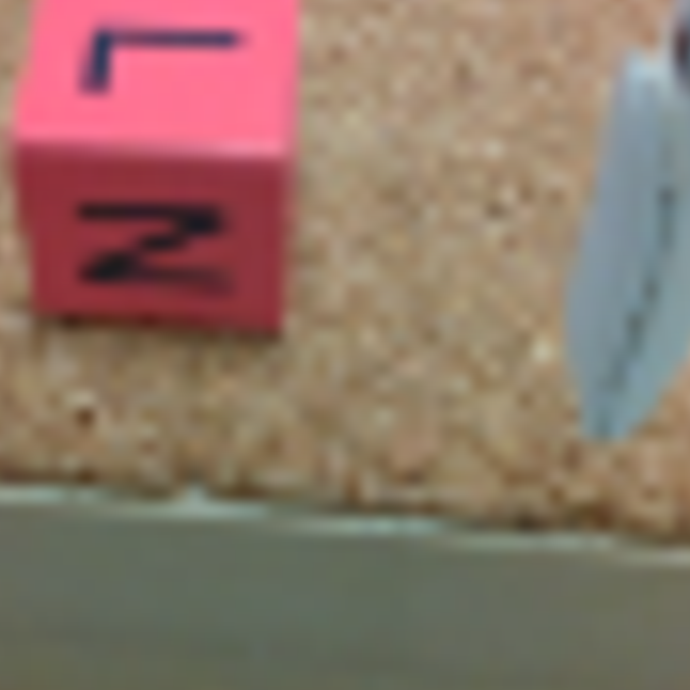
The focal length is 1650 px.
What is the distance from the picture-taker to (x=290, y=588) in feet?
0.76

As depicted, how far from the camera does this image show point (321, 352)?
0.23 metres

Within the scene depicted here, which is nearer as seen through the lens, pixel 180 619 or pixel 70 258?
pixel 70 258

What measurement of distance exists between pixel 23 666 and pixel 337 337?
0.08 metres

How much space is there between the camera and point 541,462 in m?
0.22

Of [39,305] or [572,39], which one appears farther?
[572,39]

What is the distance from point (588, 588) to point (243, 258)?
0.212 feet

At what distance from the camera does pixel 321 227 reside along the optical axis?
24.5 centimetres

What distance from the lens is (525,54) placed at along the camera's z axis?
273mm

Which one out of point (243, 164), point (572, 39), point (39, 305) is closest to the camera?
point (243, 164)

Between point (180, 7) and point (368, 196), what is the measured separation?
1.75 inches

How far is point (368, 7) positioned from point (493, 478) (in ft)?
0.32

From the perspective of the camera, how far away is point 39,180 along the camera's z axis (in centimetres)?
20.9

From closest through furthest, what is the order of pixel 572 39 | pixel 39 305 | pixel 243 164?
pixel 243 164 < pixel 39 305 < pixel 572 39

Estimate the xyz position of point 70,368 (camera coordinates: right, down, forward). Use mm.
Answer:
(-38, 3, 225)

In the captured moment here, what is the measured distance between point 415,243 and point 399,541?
4.8 cm

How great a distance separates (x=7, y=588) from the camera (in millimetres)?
237

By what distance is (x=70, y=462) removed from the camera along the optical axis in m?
0.22

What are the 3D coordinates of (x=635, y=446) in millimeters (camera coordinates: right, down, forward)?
(38, 14, 221)

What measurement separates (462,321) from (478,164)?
32 millimetres

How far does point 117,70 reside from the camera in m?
0.21

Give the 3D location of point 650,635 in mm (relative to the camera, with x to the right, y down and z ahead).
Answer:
(43, 41, 234)

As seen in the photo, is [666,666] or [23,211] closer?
[23,211]
